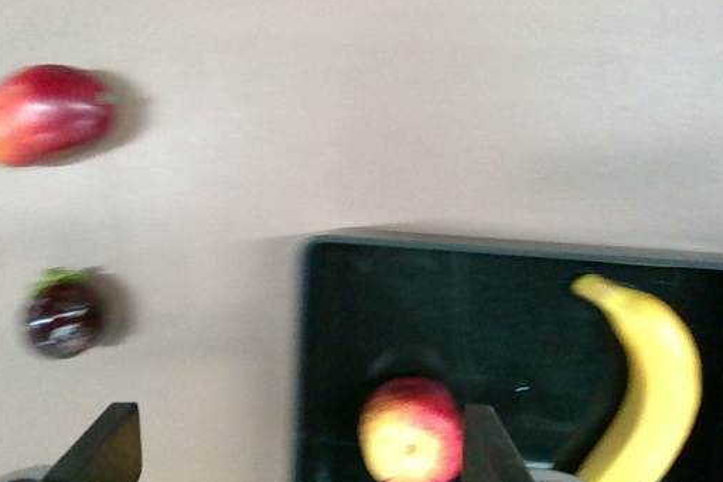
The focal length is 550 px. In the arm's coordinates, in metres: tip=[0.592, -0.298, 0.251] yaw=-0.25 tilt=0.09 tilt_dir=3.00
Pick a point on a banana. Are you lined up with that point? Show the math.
Banana: at (634, 454)
Spot straight below the gripper: (354, 274)
Offset right in the image ~ 0.193 m
Offset up in the image ~ -0.119 m
Image right, in the arm's axes = (cos(yaw), sin(yaw)) = (cos(-0.25), sin(-0.25)) = (0.969, -0.247)
Image up, in the arm's axes = (-sin(yaw), cos(yaw)) = (0.247, 0.969)
Move = offset right * image right + offset up * image up = 0.193 * (0.969, -0.247) + (-0.119) * (0.247, 0.969) = (0.158, -0.163) m
Goal = tip + move = (0.592, -0.298) + (0.158, -0.163) = (0.750, -0.461) m
Length of the move = sqrt(0.158**2 + (-0.163)**2) = 0.227 m
Lined up (within 0.02 m)? 0.227 >= 0.02, so no
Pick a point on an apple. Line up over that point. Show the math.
Apple: at (411, 421)
Spot straight below the gripper: (354, 274)
Offset right in the image ~ 0.041 m
Offset up in the image ~ -0.088 m
Image right, in the arm's axes = (cos(yaw), sin(yaw)) = (cos(-0.25), sin(-0.25)) = (0.969, -0.247)
Image up, in the arm's axes = (-sin(yaw), cos(yaw)) = (0.247, 0.969)
Move = offset right * image right + offset up * image up = 0.041 * (0.969, -0.247) + (-0.088) * (0.247, 0.969) = (0.018, -0.095) m
Goal = tip + move = (0.592, -0.298) + (0.018, -0.095) = (0.610, -0.393) m
Length of the move = sqrt(0.018**2 + (-0.095)**2) = 0.097 m
Lined up already (within 0.02 m)? 0.097 >= 0.02, so no
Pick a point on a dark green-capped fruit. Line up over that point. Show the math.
Dark green-capped fruit: at (65, 308)
Spot straight below the gripper: (354, 274)
Offset right in the image ~ -0.208 m
Offset up in the image ~ -0.017 m
Image right, in the arm's axes = (cos(yaw), sin(yaw)) = (cos(-0.25), sin(-0.25)) = (0.969, -0.247)
Image up, in the arm's axes = (-sin(yaw), cos(yaw)) = (0.247, 0.969)
Move = offset right * image right + offset up * image up = -0.208 * (0.969, -0.247) + (-0.017) * (0.247, 0.969) = (-0.206, 0.035) m
Goal = tip + move = (0.592, -0.298) + (-0.206, 0.035) = (0.386, -0.263) m
Length of the move = sqrt((-0.206)**2 + 0.035**2) = 0.209 m
Lined up already (within 0.02 m)? 0.209 >= 0.02, so no
